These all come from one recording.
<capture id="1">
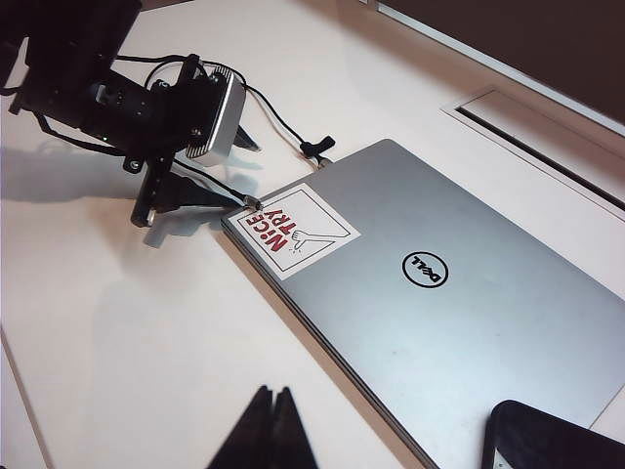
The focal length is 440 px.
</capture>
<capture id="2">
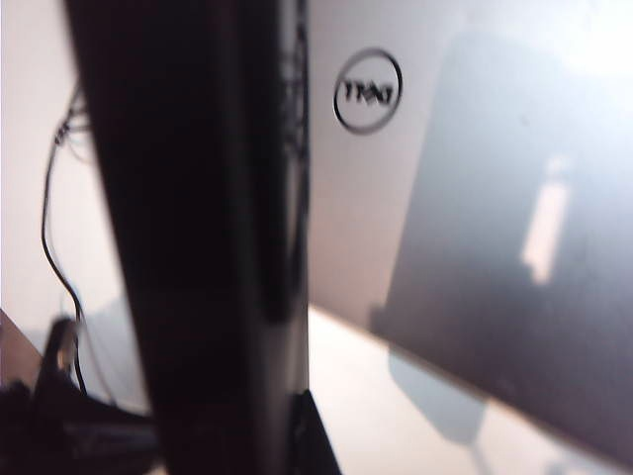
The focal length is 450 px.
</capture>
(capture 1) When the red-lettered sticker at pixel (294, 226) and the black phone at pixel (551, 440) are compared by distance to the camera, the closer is the black phone.
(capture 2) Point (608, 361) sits 162 millimeters from the camera.
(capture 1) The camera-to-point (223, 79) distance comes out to 334 millimeters.
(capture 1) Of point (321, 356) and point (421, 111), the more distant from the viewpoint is point (421, 111).
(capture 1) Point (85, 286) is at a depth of 384 millimeters.
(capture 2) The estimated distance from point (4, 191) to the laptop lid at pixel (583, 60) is 658 millimeters.
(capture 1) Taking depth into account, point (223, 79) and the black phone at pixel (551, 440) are 337 millimeters apart.
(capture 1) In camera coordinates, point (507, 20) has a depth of 631 millimeters.
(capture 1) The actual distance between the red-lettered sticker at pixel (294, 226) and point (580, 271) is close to 263 millimeters.
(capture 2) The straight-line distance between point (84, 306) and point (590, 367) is 434 millimeters.
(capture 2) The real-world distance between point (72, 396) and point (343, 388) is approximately 148 millimeters.
